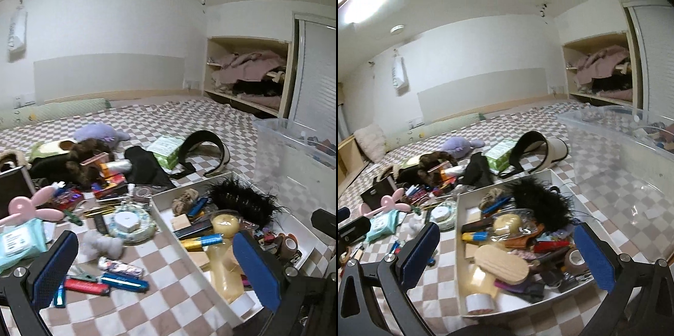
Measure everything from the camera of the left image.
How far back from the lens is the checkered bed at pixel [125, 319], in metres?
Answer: The checkered bed at pixel [125, 319] sits about 0.206 m away.
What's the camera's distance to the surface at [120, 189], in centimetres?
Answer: About 42.7 cm from the camera.
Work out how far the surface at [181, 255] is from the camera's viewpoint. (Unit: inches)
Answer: Around 12.3 in.
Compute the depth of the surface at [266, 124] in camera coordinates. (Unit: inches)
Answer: It's about 19.1 in away.
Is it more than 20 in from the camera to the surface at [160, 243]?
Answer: No.
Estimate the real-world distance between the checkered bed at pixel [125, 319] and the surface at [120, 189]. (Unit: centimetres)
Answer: 28.9 cm or so.
